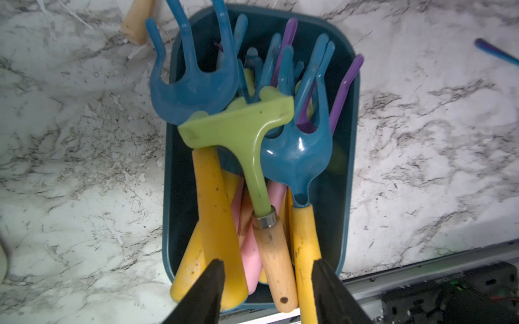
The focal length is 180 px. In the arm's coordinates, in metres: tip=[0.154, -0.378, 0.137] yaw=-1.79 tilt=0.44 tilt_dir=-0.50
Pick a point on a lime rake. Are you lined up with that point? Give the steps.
Lime rake: pixel (243, 131)
Spot straight below the gripper: (259, 239)
Error right in the picture ~ -0.010 m
Error up in the picture ~ 0.069 m
Picture right, in the arm's axes = (cos(yaw), sin(yaw)) = (cos(-1.79), sin(-1.79)) = (-0.217, -0.976)
Picture up, in the arm's axes = (-sin(yaw), cos(yaw)) = (0.976, -0.217)
Move = error right * picture right + error up * picture up = -0.010 * (-0.217, -0.976) + 0.069 * (0.976, -0.217) = (0.070, -0.005) m
New position = tip + move = (0.154, -0.378) + (0.070, -0.005) = (0.224, -0.383) m
Length of the move = sqrt(0.070**2 + (-0.005)**2) = 0.070 m
Lined up (within 0.02 m)? 0.070 >= 0.02, so no
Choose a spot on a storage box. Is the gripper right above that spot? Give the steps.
Storage box: pixel (331, 219)
Spot straight below the gripper: (259, 239)
Error right in the picture ~ 0.076 m
Error up in the picture ~ -0.004 m
Picture right, in the arm's axes = (cos(yaw), sin(yaw)) = (cos(-1.79), sin(-1.79)) = (-0.217, -0.976)
Picture up, in the arm's axes = (-sin(yaw), cos(yaw)) = (0.976, -0.217)
Move = error right * picture right + error up * picture up = 0.076 * (-0.217, -0.976) + (-0.004) * (0.976, -0.217) = (-0.020, -0.073) m
New position = tip + move = (0.154, -0.378) + (-0.020, -0.073) = (0.134, -0.451) m
Length of the move = sqrt((-0.020)**2 + (-0.073)**2) = 0.076 m
Lined up (within 0.02 m)? 0.076 >= 0.02, so no
